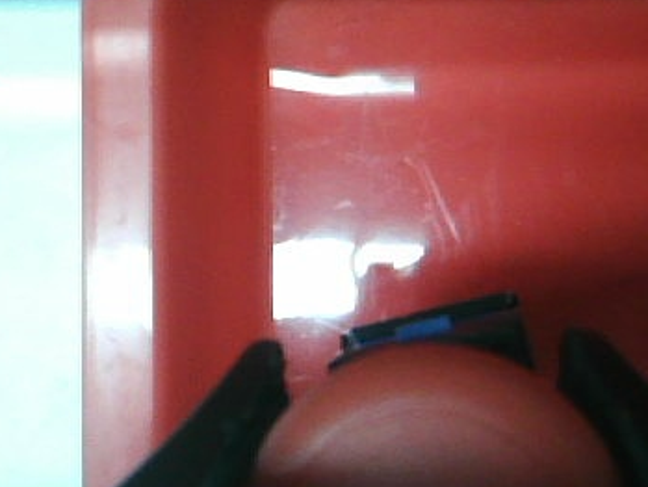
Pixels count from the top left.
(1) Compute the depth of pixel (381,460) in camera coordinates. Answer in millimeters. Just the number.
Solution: 86
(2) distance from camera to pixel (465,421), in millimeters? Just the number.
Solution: 85
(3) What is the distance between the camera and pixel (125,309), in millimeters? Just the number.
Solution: 162
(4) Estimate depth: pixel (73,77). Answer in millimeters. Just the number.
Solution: 189
